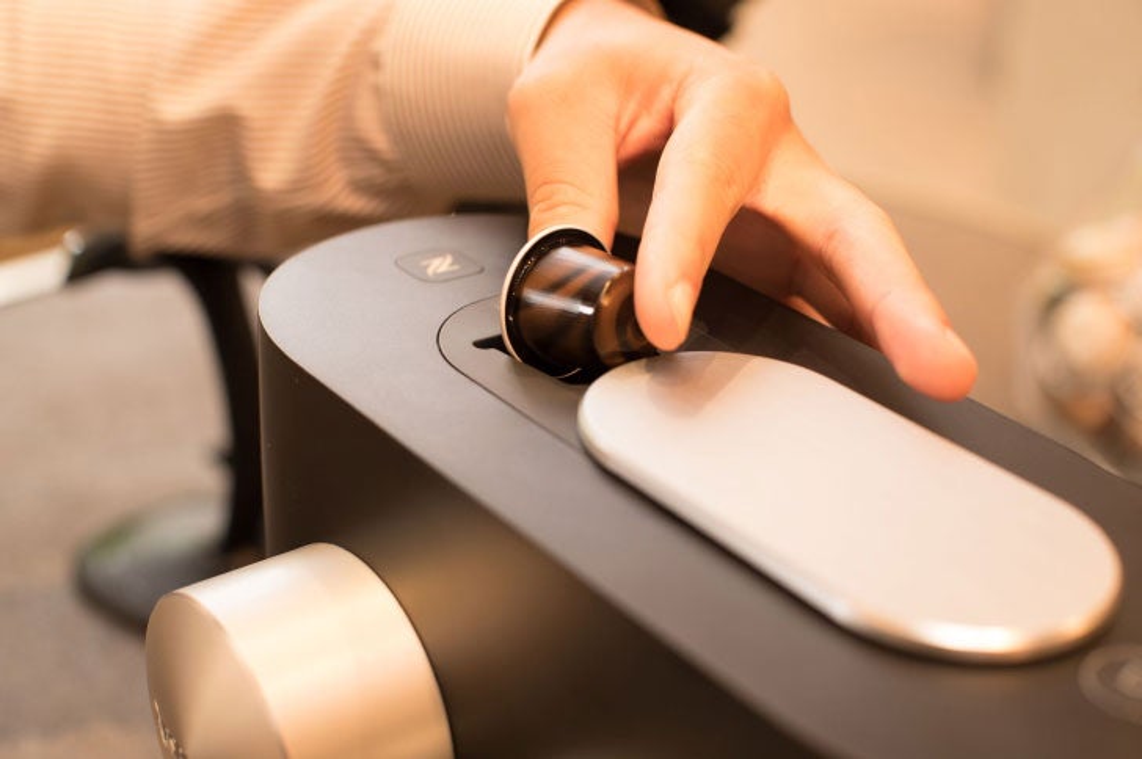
How wide does the hand have to open to take the coffee capsule at (570, 306)?
=> 33 millimetres
I want to know how far the coffee capsule at (570, 306) is from the camera.
=> 421 millimetres
